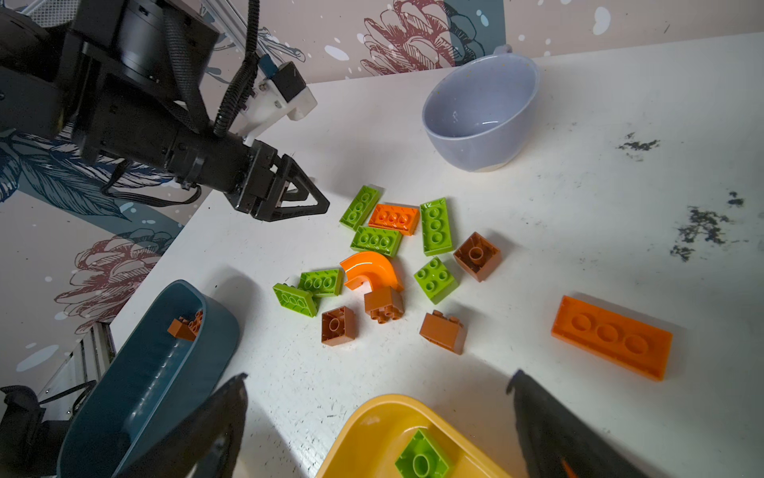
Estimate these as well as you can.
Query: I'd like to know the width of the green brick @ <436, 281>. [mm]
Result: I'd estimate 30 millimetres.
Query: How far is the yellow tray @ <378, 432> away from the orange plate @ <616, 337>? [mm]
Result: 191 millimetres
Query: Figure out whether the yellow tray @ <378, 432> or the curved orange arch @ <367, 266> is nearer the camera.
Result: Going with the yellow tray.
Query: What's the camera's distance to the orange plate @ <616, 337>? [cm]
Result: Somewhere near 19.2 centimetres.
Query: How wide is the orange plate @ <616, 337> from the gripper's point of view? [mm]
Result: Probably around 32 millimetres.
